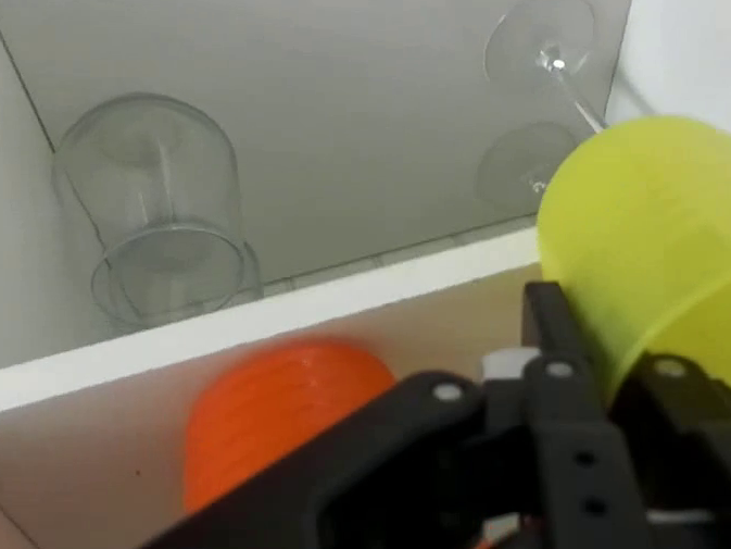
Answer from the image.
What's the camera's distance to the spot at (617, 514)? About 0.086 metres.
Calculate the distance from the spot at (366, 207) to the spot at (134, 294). About 0.175 metres.
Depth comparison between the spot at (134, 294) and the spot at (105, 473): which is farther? The spot at (134, 294).
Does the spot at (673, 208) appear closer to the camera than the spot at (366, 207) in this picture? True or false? True.
